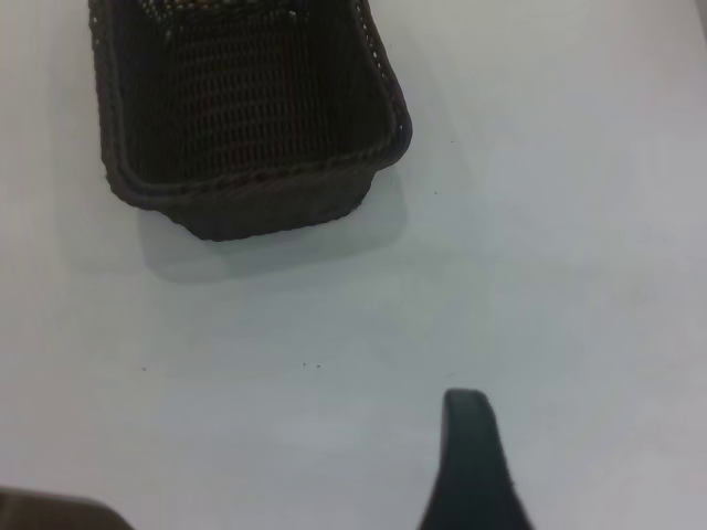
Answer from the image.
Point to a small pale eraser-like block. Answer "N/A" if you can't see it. N/A
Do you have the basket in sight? Yes.
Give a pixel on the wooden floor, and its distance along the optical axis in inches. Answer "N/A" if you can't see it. N/A
